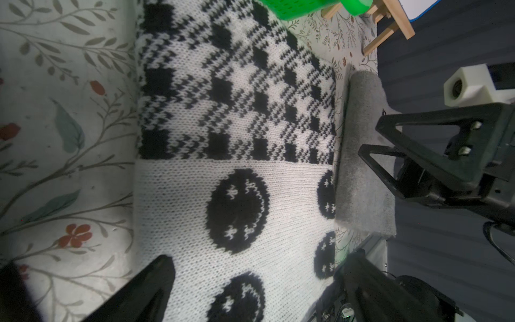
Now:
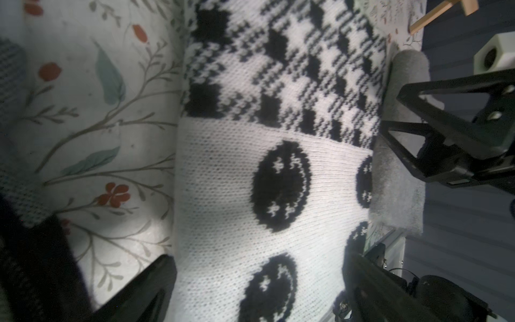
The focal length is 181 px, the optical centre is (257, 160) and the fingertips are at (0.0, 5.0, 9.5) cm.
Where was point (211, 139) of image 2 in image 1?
[163, 177]
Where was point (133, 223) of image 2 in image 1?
[95, 260]
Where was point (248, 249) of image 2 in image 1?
[207, 273]
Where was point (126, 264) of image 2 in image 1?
[89, 301]
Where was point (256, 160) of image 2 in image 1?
[208, 190]
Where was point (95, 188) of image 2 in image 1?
[55, 231]
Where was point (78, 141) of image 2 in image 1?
[37, 189]
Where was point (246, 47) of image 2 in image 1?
[190, 96]
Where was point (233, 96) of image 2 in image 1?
[181, 138]
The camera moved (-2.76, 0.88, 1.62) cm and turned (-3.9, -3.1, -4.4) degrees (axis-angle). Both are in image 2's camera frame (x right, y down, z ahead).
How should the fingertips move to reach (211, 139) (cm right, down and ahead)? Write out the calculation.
Match in image 1: (163, 177)
Lens distortion: small
With the camera's turn undone = (163, 177) rotated by (3.9, 3.1, 4.4) degrees = (175, 158)
Parallax in x = 175 - 211 = -36 px
Pixels from centre = 175 - 257 = -82 px
Depth = (focal length * move right - pixels from centre * move ahead) / parallax = (181 * (-2.76) - (-82) * 1.62) / (-36) = (-499.56 - (-132.84)) / (-36) = -366.72 / (-36) = 10.2 cm
Right of the camera = (x - centre x) * depth / focal length = (211 - 257) * 10.2 / 181 = -2.6 cm
Down from the camera = (y - centre y) * depth / focal length = (139 - 160) * 10.2 / 181 = -1.2 cm
Offset = (right, down, depth) - fingertips = (-2.6, -1.2, 10.2) - (0.0, 5.0, 9.5) = (-2.6, -6.2, 0.7) cm
Between the fingers? no
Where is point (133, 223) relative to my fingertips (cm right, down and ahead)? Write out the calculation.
Match in image 1: (95, 260)
Lens distortion: small
With the camera's turn undone = (95, 260) rotated by (3.9, 3.1, 4.4) degrees = (110, 229)
Parallax in x = 110 - 133 = -23 px
Pixels from centre = 110 - 257 = -147 px
Depth = (focal length * move right - pixels from centre * move ahead) / parallax = (181 * (-2.76) - (-147) * 1.62) / (-23) = (-499.56 - (-238.14)) / (-23) = -261.42 / (-23) = 11.4 cm
Right of the camera: about -7.8 cm
Down from the camera: about 3.7 cm
Offset = (right, down, depth) - fingertips = (-7.8, 3.7, 11.4) - (0.0, 5.0, 9.5) = (-7.8, -1.3, 1.9) cm
Between the fingers? no
